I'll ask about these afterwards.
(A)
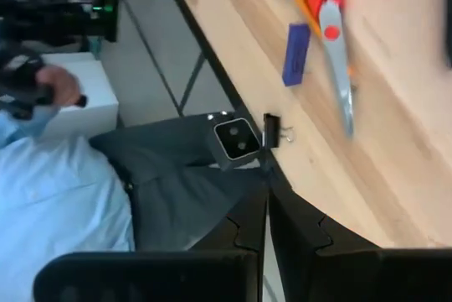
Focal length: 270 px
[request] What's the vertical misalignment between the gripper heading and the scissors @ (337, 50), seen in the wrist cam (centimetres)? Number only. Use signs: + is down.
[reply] -5.4
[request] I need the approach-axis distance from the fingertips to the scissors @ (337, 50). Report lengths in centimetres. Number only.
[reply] 12.6
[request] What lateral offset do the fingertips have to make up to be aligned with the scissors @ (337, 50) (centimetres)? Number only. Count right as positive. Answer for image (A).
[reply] 6.0
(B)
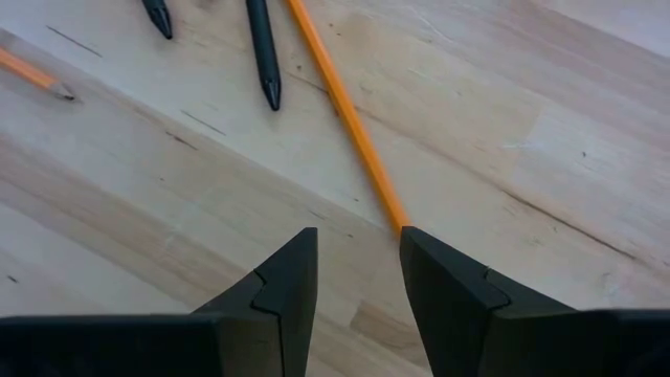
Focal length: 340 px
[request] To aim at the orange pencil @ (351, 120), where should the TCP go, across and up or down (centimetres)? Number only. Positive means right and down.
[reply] (-0.2, -2.9)
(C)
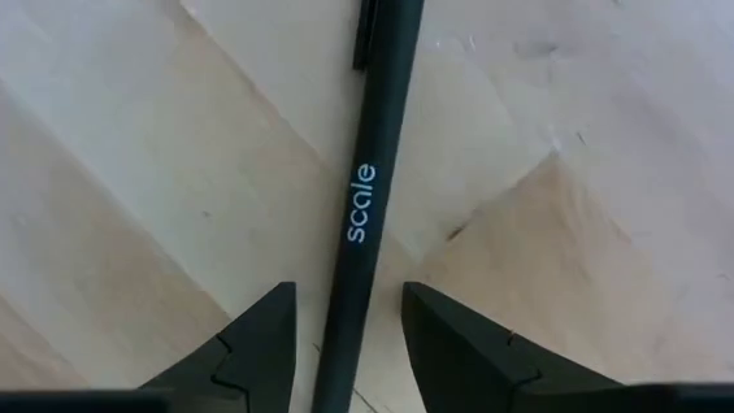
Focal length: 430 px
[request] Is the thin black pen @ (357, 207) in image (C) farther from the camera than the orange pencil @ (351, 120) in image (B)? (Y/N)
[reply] N
